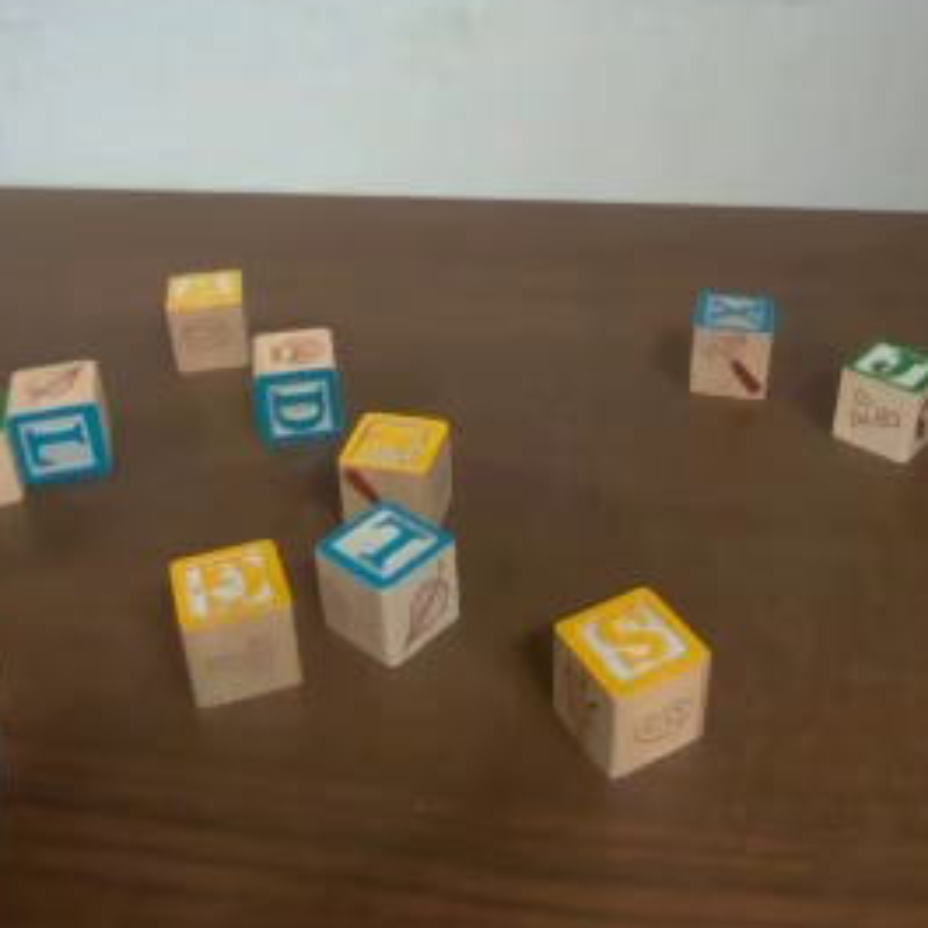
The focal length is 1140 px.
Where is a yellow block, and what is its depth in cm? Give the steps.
Pixel: (635, 642)
Edge pixels: (586, 662), (680, 622)
Span in the image = √((680 - 586)² + (662 - 622)²) = 102 px
True span ≈ 2.8 cm
Distance from the camera = focal length × true span / span in the image = 1140 × 2.8 / 102 = 31.3 cm
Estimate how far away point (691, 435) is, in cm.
44.1
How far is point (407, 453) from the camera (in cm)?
38.0
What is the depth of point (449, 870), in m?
0.28
